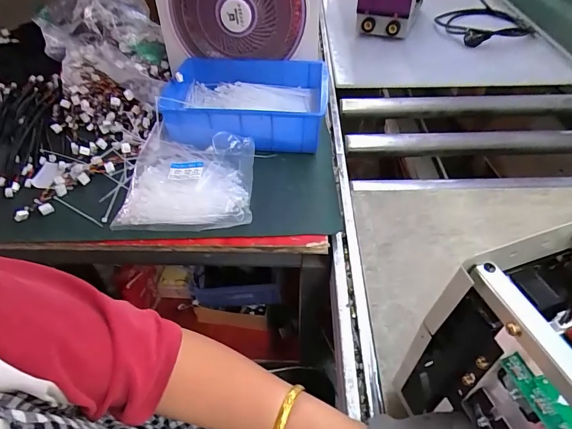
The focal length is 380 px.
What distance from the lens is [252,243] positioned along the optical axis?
21.95 inches

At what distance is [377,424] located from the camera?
329 mm

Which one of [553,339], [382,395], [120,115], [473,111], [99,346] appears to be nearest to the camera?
[553,339]

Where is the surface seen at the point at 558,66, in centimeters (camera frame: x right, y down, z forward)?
(76.0, -41.3, 106.0)

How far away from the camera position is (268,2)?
2.336 ft

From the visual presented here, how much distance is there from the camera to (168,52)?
0.806 metres

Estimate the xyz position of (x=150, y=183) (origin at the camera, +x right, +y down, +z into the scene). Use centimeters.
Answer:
(-21.6, -5.0, 60.6)

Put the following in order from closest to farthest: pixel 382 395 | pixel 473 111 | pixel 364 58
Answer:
1. pixel 382 395
2. pixel 473 111
3. pixel 364 58

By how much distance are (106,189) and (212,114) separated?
0.218 meters

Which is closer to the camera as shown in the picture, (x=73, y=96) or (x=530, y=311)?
(x=530, y=311)

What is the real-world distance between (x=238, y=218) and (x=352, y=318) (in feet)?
0.716

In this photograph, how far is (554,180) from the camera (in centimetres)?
68.3

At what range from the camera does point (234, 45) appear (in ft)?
2.533

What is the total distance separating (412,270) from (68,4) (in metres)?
0.817

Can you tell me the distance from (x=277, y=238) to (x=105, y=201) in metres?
0.294

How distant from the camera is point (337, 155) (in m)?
0.729

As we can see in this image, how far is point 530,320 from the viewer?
0.242 m

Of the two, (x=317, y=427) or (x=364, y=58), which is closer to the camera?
(x=317, y=427)

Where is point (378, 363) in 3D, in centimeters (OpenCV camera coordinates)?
(11.2, 18.0, 46.1)

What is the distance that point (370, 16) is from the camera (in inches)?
41.37

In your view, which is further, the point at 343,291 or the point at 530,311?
the point at 343,291

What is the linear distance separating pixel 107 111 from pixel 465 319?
0.718 meters

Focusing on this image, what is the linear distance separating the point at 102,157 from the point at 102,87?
17.0 cm
